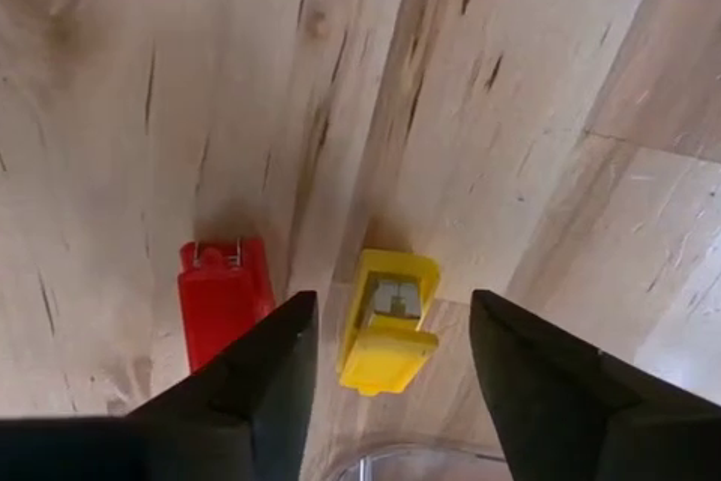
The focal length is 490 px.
- Sideways adjustment for the small red staple remover at (227, 298), in centimeters? A rough figure will do. Write numbers in words.
- four centimetres to the left
